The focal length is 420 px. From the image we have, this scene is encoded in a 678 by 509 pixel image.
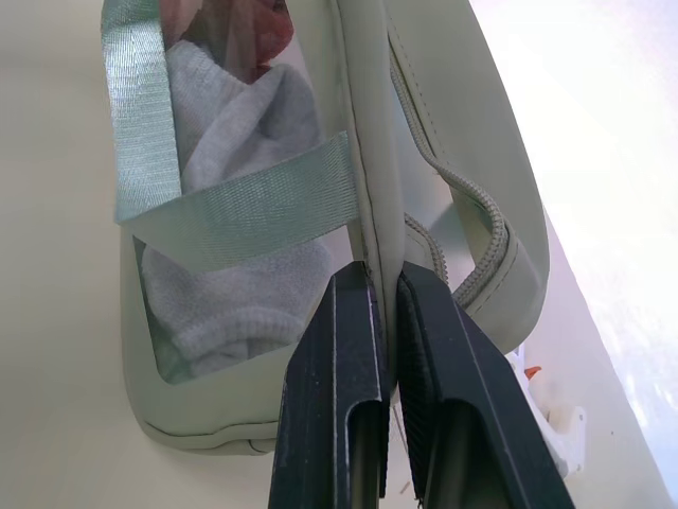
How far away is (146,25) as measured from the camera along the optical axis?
149 millimetres

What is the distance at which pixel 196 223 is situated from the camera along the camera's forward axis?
11.6 cm

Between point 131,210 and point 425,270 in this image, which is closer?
point 425,270

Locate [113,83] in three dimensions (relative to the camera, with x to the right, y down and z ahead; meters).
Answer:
(-0.075, -0.058, 0.142)

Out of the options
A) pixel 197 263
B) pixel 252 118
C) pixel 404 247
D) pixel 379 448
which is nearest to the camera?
pixel 379 448

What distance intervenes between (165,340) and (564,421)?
13.41 inches

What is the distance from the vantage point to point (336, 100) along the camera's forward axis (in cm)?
9.8

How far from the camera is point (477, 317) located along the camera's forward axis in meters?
0.105

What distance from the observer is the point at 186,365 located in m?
0.155

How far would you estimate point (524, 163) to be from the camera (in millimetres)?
142

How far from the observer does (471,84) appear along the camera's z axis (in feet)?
0.477

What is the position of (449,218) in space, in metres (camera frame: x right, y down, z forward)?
(0.036, -0.011, 0.130)

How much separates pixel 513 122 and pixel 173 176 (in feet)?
0.383

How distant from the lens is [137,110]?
0.140 m

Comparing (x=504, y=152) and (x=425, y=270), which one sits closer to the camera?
(x=425, y=270)

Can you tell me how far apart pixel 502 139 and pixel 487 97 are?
17mm

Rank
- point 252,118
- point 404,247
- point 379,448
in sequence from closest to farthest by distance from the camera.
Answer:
point 379,448 → point 404,247 → point 252,118

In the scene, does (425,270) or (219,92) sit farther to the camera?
(219,92)

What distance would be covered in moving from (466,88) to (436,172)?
35 millimetres

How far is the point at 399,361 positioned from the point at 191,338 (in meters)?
0.101

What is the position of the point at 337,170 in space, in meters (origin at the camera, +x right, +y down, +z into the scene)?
(0.001, -0.019, 0.094)

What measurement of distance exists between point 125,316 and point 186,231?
0.274 feet

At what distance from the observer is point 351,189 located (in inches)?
3.72
